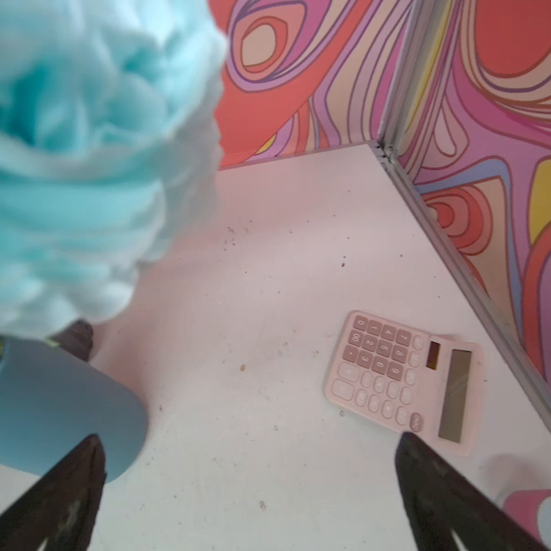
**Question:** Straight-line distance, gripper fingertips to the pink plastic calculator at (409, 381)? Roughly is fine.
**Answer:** Looks like 0.31 meters.

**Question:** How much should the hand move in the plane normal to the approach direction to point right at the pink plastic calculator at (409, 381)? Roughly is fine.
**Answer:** It's 0.18 meters right and 0.17 meters down in the gripper's frame.

